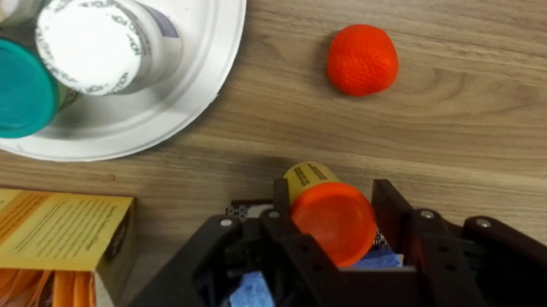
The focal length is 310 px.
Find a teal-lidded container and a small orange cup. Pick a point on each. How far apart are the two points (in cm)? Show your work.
Teal-lidded container: at (24, 91), depth ≈ 15.8 cm
Small orange cup: at (335, 222), depth ≈ 16.5 cm
Gap across the image ≈ 17.2 cm
Depth gap = 16.5 - 15.8 = 0.7 cm
Distance = √(gap across the image² + depth gap²) = √(17.2² + 0.7²) = 17.2 cm
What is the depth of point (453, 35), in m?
0.227
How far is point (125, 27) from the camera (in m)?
0.125
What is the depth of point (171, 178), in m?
0.246
